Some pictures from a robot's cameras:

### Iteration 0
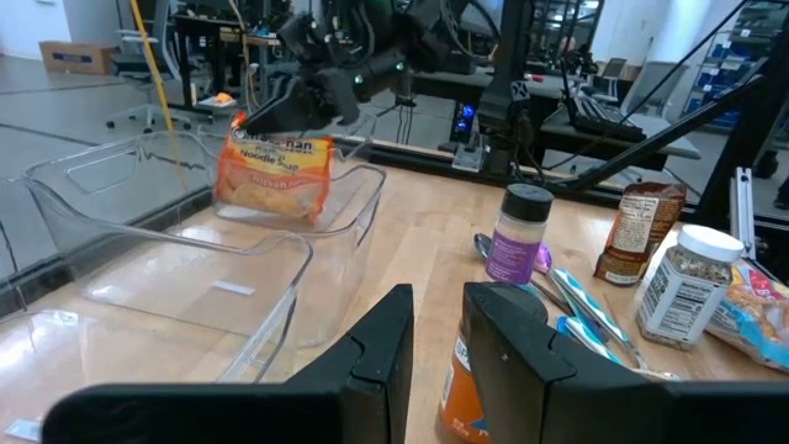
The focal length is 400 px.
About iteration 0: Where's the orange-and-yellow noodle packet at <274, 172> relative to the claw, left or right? Left

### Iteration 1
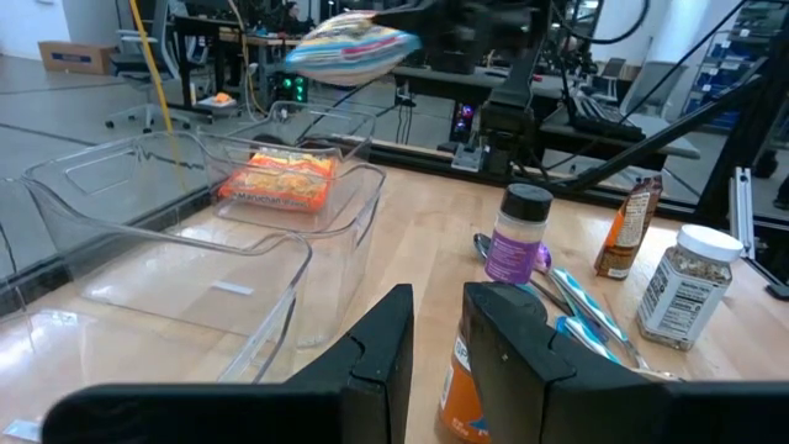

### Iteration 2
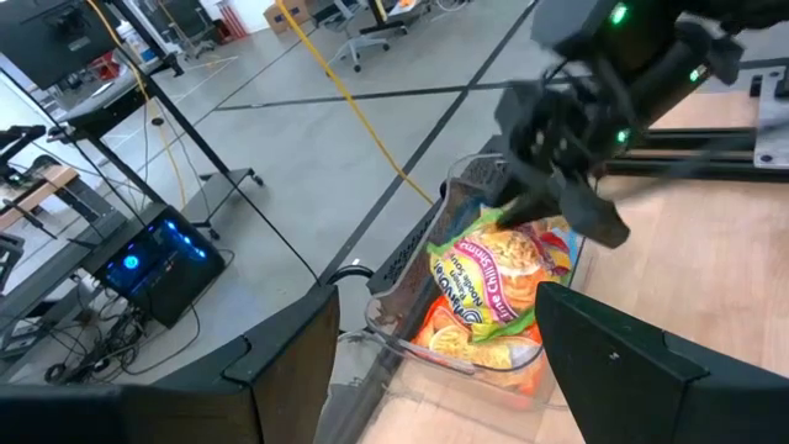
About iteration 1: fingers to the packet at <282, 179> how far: 37.0 cm

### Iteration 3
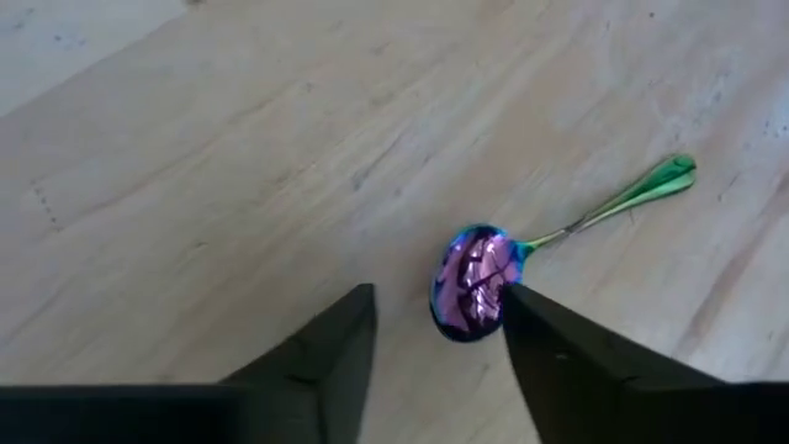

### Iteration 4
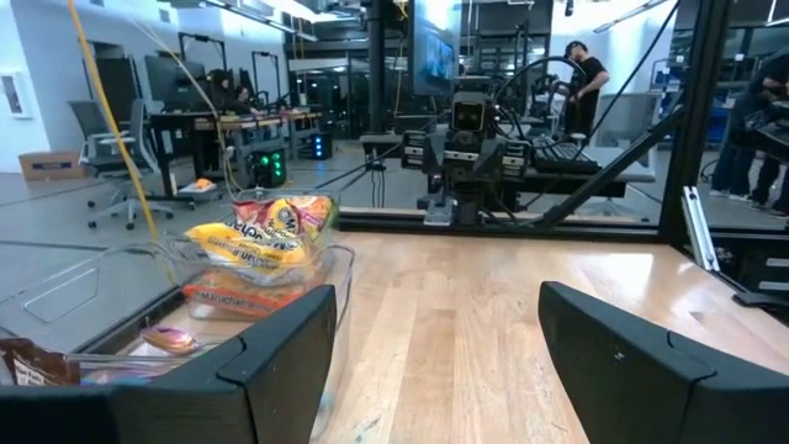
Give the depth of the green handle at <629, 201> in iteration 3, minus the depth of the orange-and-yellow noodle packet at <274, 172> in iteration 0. -28.4 cm
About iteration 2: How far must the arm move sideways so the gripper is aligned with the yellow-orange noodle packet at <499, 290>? Right 8.0 cm
